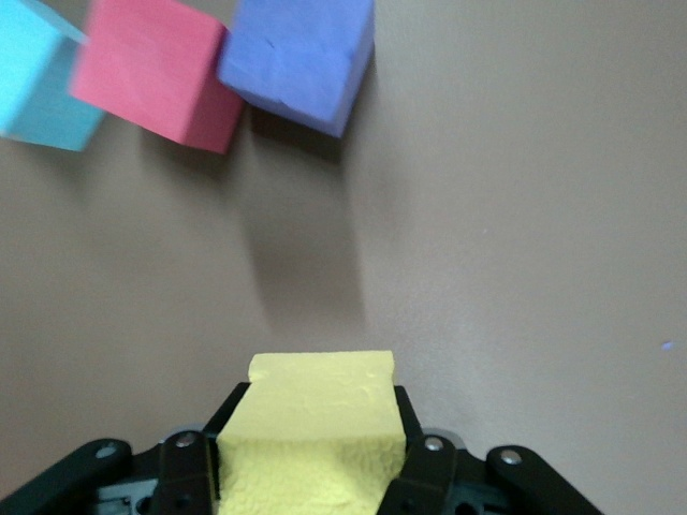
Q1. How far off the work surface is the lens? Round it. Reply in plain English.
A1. The camera is 26 centimetres above the work surface.

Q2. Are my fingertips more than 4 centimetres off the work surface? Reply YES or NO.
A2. YES.

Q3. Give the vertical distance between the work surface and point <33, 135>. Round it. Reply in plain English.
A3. Relative to the work surface, the height of point <33, 135> is 4 centimetres.

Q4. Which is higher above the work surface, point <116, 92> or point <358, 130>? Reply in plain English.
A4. Of point <116, 92> and point <358, 130>, point <116, 92> is higher.

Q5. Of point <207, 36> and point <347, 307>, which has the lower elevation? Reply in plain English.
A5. The one that's lower is point <347, 307>.

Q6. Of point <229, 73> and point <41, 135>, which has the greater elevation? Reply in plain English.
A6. The one that's higher is point <229, 73>.

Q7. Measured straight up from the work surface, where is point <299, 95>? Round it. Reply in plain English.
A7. Point <299, 95> is 6 centimetres above the work surface.

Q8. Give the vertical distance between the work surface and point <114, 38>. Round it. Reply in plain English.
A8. Measured up from the work surface, point <114, 38> is at 6 centimetres.

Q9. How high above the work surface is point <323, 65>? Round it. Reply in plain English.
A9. Relative to the work surface, the height of point <323, 65> is 6 centimetres.

